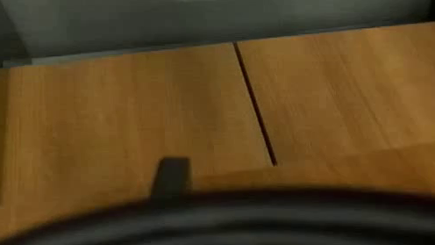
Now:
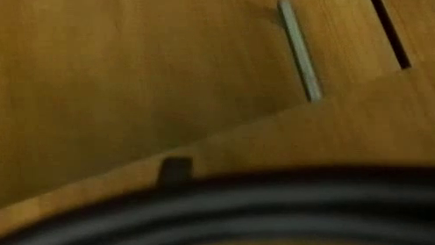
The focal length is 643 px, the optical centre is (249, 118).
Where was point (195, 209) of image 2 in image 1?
on the gripper
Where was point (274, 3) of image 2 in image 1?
out of view
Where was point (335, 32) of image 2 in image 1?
out of view
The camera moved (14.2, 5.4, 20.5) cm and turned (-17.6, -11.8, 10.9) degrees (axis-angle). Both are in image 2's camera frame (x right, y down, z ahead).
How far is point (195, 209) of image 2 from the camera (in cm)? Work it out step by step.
Same point in image 1: it moves with the camera, so can't triangulate
Estimated depth ≈ 9.9 cm
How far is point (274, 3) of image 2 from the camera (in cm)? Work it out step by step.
Same point in image 1: out of view, so can't triangulate
Estimated depth ≈ 42.9 cm
